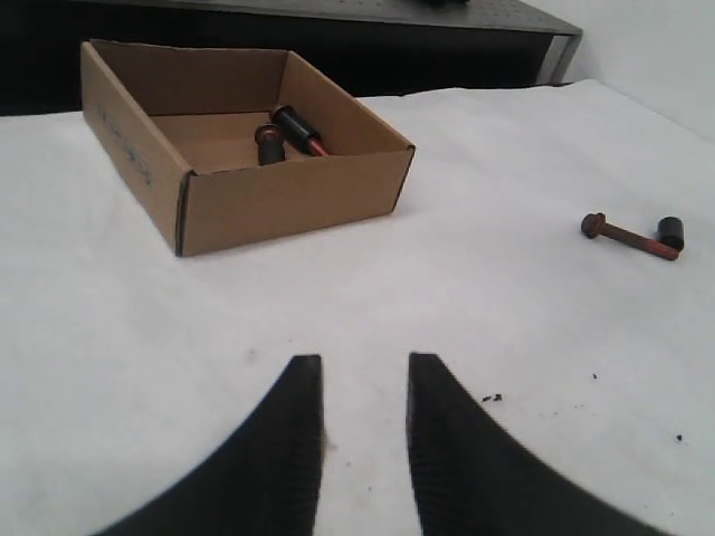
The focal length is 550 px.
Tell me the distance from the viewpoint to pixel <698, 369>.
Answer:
31.6 centimetres
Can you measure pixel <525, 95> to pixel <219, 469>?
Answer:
65.6 centimetres
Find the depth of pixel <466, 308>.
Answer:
30.6 centimetres
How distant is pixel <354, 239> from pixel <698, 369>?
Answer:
20.9 centimetres
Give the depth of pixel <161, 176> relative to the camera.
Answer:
27.4 centimetres
